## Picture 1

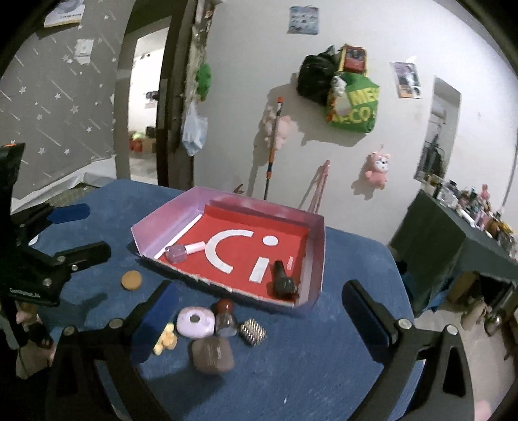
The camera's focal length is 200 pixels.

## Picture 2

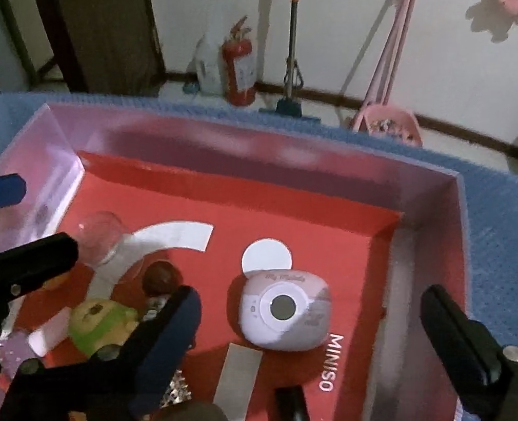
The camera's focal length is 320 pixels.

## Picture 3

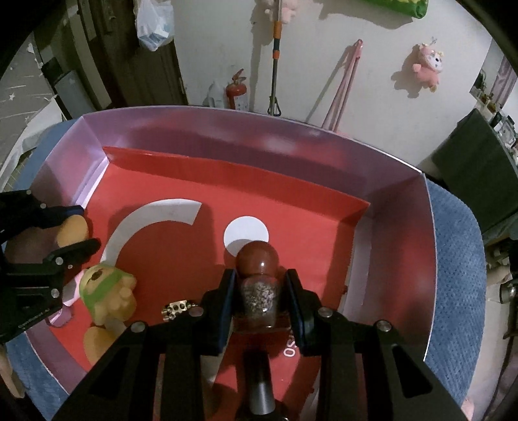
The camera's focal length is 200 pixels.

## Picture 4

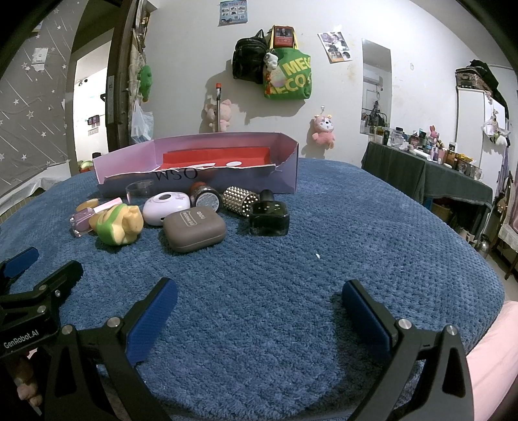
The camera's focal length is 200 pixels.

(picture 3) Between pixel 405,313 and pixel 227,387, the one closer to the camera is pixel 405,313.
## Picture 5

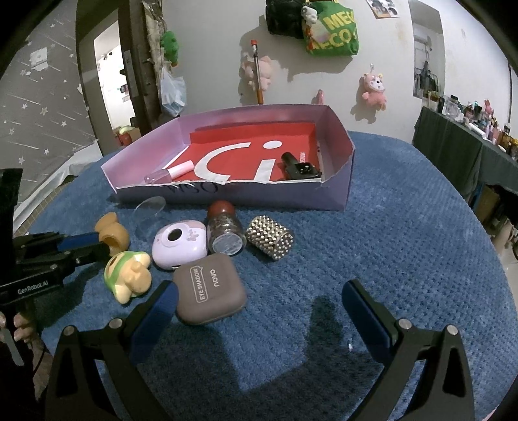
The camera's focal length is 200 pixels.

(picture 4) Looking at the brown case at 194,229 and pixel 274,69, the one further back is pixel 274,69.
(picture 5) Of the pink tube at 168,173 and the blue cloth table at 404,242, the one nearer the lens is the blue cloth table.
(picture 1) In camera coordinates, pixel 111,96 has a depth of 57 centimetres.
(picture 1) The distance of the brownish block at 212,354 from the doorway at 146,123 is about 504 centimetres.
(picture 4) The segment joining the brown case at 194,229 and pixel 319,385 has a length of 13 centimetres.
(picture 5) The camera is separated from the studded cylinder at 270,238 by 15 centimetres.
